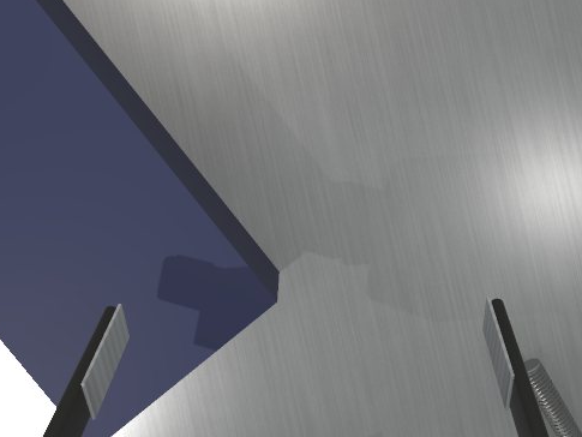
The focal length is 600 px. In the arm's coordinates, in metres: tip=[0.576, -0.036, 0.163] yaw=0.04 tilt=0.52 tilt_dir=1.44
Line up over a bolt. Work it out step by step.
Bolt: pixel (551, 401)
Going straight down, the gripper lands at: (299, 268)
Error right in the picture ≈ 0.081 m
Error up in the picture ≈ -0.043 m
Picture right, in the arm's axes = (cos(yaw), sin(yaw)) = (cos(0.04), sin(0.04)) = (0.999, 0.040)
Picture up, in the arm's axes = (-sin(yaw), cos(yaw)) = (-0.040, 0.999)
Move = error right · picture right + error up · picture up = 0.081 · (0.999, 0.040) + (-0.043) · (-0.040, 0.999) = (0.083, -0.040) m
Target = tip + move = (0.576, -0.036) + (0.083, -0.040) = (0.659, -0.076) m
Distance to move = √(0.083² + (-0.040)²) = 0.092 m
Lined up before moving (within 0.02 m)? 0.092 ≥ 0.02, so no
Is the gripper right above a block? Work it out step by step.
Block: pixel (87, 201)
Going straight down, the gripper lands at: (299, 268)
Error right in the picture ≈ -0.053 m
Error up in the picture ≈ 0.026 m
Picture right, in the arm's axes = (cos(yaw), sin(yaw)) = (cos(0.04), sin(0.04)) = (0.999, 0.040)
Picture up, in the arm's axes = (-sin(yaw), cos(yaw)) = (-0.040, 0.999)
Move = error right · picture right + error up · picture up = -0.053 · (0.999, 0.040) + 0.026 · (-0.040, 0.999) = (-0.054, 0.024) m
Target = tip + move = (0.576, -0.036) + (-0.054, 0.024) = (0.522, -0.012) m
Distance to move = √((-0.054)² + 0.024²) = 0.059 m
Lined up (within 0.02 m)? 0.059 ≥ 0.02, so no
